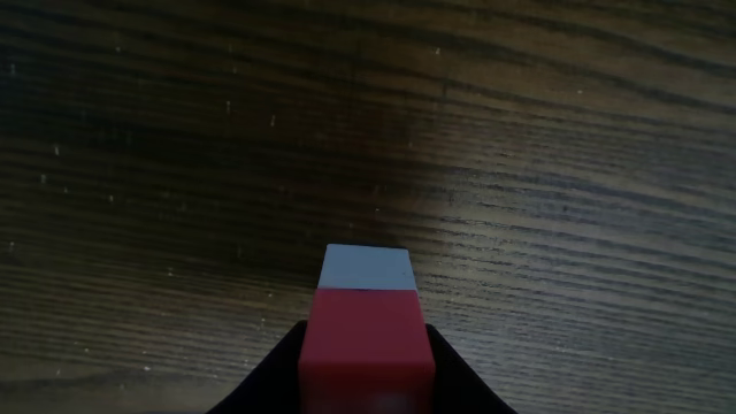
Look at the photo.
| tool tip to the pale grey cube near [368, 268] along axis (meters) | 0.016 |
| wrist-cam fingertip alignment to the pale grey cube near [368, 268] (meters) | right: 0.001; up: 0.013 |
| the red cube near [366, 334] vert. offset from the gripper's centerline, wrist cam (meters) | up: 0.016 |
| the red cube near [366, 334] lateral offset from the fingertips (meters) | right: 0.002 |
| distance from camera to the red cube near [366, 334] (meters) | 0.078 |
